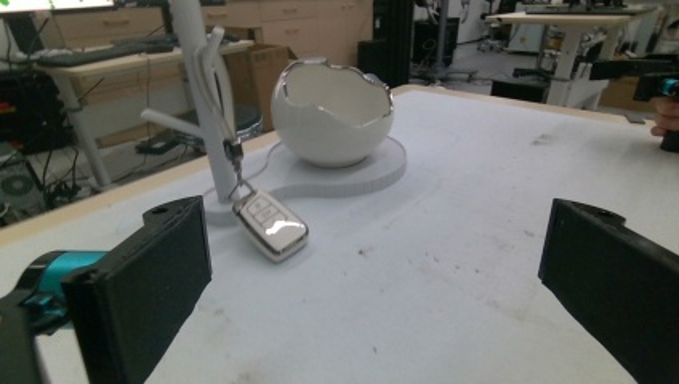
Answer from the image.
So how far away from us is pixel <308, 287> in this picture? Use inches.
10.0 in.
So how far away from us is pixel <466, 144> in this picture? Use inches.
19.2 in.
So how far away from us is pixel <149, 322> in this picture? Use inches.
2.4 in.
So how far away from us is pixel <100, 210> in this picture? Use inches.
13.8 in.
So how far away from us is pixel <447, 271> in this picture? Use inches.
10.4 in.
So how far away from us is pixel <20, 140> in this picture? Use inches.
76.6 in.
